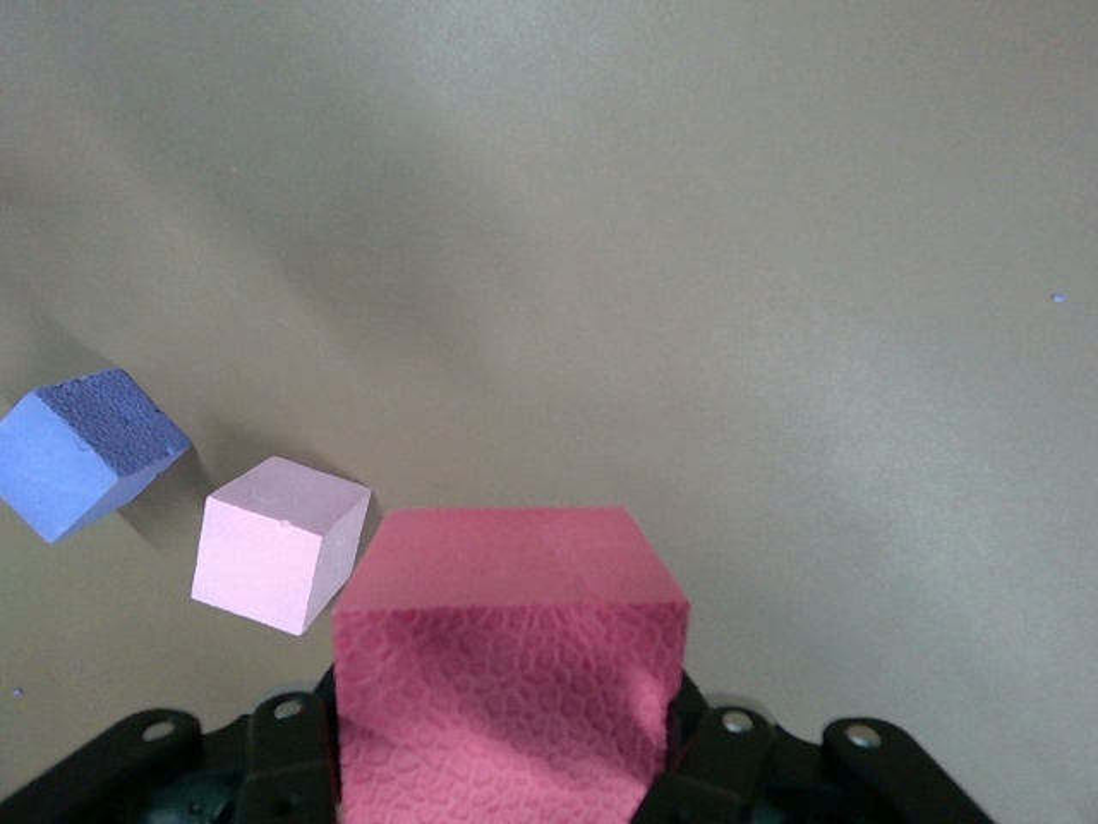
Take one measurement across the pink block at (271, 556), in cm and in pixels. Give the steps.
Actual size ≈ 8.3 cm
Opposite edges: (251, 619), (302, 466)
Size in the image = √((302 - 251)² + (619 - 466)²) = 161 px
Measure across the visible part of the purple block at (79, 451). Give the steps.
Actual size ≈ 7.4 cm
Opposite edges: (25, 395), (127, 501)
Size in the image = √((127 - 25)² + (501 - 395)²) = 147 px
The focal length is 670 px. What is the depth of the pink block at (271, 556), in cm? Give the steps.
Distance from the camera = focal length × actual size / size in the image = 670 × 8.3 / 161 = 34.5 cm
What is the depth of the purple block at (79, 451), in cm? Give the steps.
Distance from the camera = focal length × actual size / size in the image = 670 × 7.4 / 147 = 33.7 cm
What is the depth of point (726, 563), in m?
0.364
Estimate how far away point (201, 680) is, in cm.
42.5
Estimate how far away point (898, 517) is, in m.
0.346
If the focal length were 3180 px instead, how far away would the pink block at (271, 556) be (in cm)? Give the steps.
Distance from the camera = focal length × actual size / size in the image = 3180 × 8.3 / 161 = 163.9 cm
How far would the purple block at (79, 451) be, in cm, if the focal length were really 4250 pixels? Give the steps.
Distance from the camera = focal length × actual size / size in the image = 4250 × 7.4 / 147 = 213.9 cm
